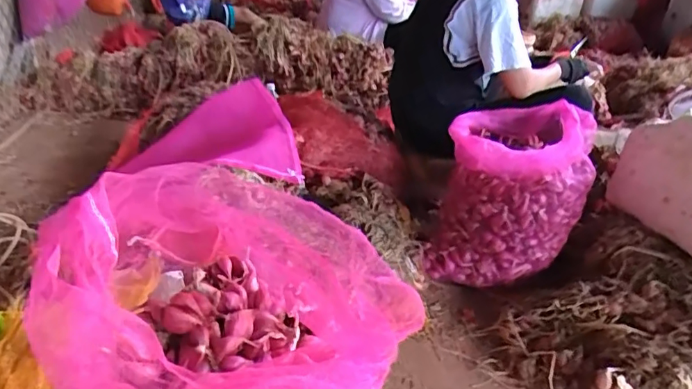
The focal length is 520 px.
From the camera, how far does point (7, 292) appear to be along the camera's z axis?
1.067 m

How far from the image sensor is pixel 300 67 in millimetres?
2081

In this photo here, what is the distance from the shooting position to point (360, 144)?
4.766 ft

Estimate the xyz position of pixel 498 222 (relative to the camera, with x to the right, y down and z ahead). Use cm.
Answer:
(35.7, 6.6, 121.0)

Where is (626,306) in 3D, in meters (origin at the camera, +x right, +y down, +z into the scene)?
(0.595, 0.238, 1.098)

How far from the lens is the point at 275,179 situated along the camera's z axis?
4.326ft

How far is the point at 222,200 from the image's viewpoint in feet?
3.837

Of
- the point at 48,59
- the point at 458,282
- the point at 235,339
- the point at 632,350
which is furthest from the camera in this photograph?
the point at 48,59

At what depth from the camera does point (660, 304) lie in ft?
3.566

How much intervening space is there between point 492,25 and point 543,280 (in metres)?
0.713

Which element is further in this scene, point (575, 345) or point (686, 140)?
point (686, 140)

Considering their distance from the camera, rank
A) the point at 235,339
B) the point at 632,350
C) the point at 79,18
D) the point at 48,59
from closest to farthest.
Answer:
1. the point at 235,339
2. the point at 632,350
3. the point at 48,59
4. the point at 79,18

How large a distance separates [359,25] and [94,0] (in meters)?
1.138

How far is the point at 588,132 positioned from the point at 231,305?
41.69 inches

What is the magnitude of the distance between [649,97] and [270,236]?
4.196 feet

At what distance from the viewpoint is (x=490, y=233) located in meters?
1.235

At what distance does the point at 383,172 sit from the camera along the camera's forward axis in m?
1.499

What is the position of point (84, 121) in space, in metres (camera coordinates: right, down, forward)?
(-0.963, -0.270, 1.905)

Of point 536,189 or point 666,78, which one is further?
point 666,78

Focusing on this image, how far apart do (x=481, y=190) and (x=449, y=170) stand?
32.0 centimetres

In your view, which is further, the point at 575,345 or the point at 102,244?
the point at 575,345

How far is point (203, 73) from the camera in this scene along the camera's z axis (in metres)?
1.969

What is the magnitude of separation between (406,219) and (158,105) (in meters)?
0.787
